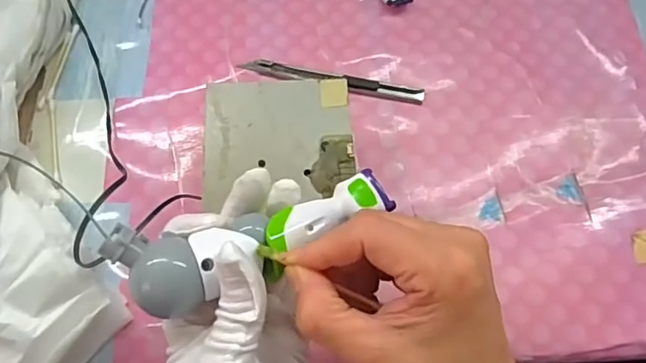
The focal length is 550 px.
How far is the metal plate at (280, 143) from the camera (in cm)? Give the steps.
Opposite edges: (204, 145), (353, 145)
Real size across the line of sight ≈ 9.2 cm
Size in the image = 353 - 204 = 149 px
Depth = focal length * real size / size in the image = 550 * 9.2 / 149 = 34.0 cm
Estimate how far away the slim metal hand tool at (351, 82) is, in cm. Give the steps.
Opposite edges: (243, 64), (425, 98)
Real size across the line of sight ≈ 13.5 cm
Size in the image = sqrt((425 - 243)^2 + (98 - 64)^2) = 185 px
Depth = focal length * real size / size in the image = 550 * 13.5 / 185 = 40.1 cm
